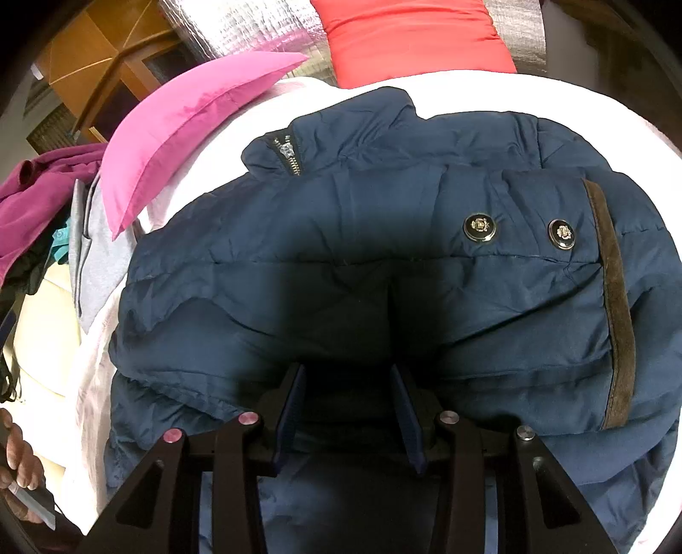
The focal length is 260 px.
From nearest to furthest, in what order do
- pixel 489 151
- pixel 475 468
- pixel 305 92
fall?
pixel 475 468 < pixel 489 151 < pixel 305 92

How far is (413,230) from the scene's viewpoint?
10.8cm

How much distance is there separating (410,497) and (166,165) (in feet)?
1.476

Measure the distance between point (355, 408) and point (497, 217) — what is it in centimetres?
10.2

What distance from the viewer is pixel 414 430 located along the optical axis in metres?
0.072

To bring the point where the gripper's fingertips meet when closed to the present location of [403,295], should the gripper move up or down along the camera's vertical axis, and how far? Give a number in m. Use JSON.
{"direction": "up", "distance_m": 0.038}

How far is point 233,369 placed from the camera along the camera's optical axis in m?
0.121

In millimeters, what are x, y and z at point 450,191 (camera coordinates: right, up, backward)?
(47, 48, -103)

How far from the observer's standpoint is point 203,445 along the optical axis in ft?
0.215

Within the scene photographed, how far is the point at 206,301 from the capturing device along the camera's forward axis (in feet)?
0.450

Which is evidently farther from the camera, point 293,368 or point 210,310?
point 210,310

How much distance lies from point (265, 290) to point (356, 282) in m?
0.044

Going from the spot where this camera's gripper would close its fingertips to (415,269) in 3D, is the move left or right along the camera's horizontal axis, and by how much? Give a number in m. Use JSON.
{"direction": "right", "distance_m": 0.028}

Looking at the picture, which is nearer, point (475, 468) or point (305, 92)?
point (475, 468)

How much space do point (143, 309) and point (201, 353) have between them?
9.2cm

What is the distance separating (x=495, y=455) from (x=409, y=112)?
22.9 cm

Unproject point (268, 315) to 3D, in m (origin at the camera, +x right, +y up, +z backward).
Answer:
(-0.036, -0.008, -0.120)

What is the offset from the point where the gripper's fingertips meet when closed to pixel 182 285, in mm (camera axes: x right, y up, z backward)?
(-105, 46, -17)

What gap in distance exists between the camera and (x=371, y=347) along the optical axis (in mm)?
106

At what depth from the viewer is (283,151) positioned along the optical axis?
0.185 meters

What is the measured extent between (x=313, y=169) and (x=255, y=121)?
22.9cm

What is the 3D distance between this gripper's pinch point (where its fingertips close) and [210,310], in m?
0.082

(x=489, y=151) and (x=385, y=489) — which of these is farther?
(x=489, y=151)

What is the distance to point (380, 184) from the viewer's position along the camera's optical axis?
11.6 cm

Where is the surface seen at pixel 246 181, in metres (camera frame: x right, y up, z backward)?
(-0.101, 0.122, -0.238)

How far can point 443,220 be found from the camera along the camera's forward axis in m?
0.102

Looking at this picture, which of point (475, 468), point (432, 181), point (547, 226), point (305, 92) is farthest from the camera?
point (305, 92)
